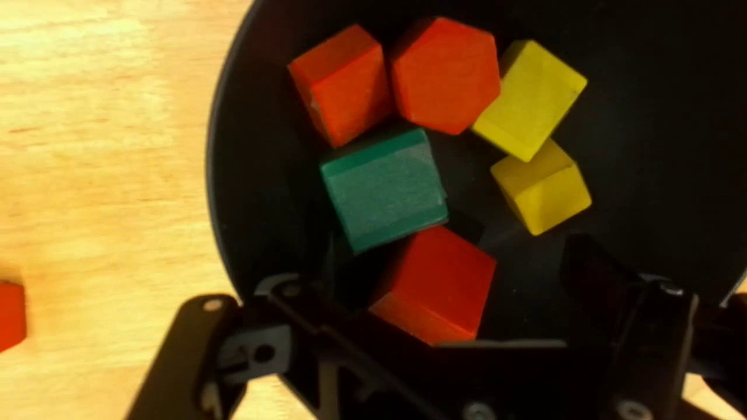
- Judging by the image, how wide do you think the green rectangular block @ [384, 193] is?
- 39 millimetres.
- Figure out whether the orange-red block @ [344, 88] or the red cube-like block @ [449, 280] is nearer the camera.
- The orange-red block.
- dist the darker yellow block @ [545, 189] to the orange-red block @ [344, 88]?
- 88 millimetres.
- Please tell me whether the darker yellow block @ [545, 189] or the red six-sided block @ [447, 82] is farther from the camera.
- The darker yellow block.
